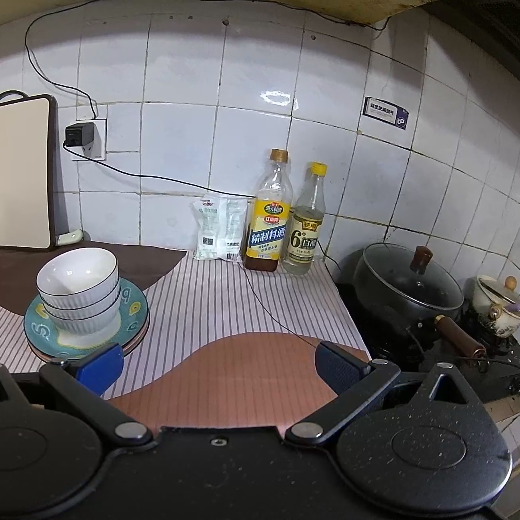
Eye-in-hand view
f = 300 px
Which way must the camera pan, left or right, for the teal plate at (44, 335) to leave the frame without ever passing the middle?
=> Right.
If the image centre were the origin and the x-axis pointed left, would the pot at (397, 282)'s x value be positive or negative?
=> Negative.
